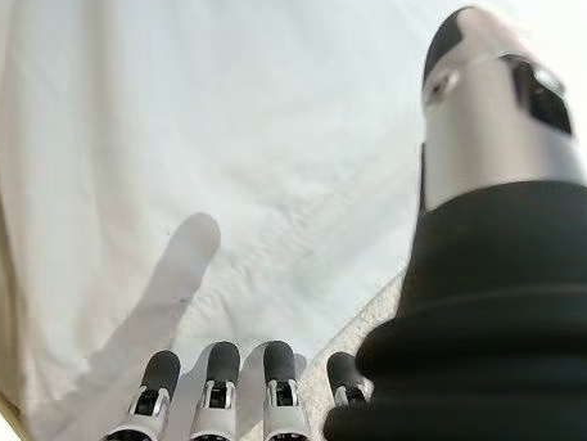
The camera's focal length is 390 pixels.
### Could you estimate how far the surface at 25,162 is from the camera?
It's about 205 mm away.

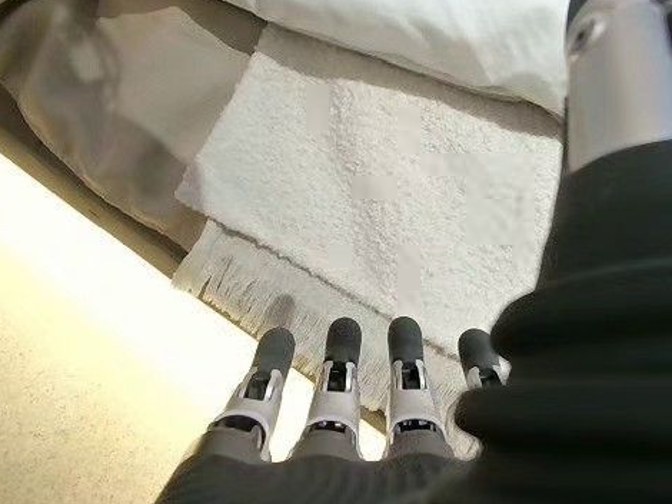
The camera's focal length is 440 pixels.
### Could you estimate how far the surface at 157,186 is from the camera?
It's about 350 mm away.

